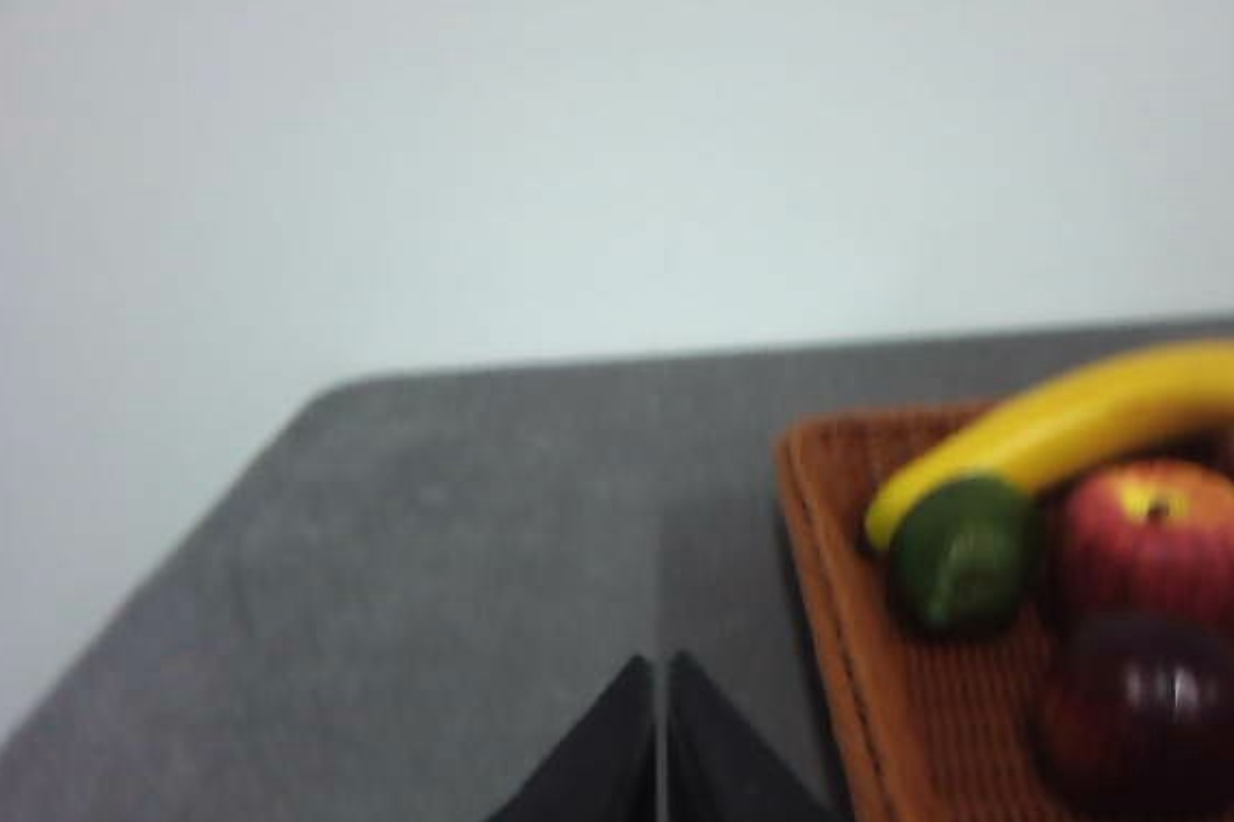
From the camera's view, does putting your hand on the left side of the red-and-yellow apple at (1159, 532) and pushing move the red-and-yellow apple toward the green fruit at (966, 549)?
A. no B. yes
A
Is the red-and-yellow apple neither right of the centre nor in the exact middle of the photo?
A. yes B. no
B
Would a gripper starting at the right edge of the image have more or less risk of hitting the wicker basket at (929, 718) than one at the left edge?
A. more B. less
A
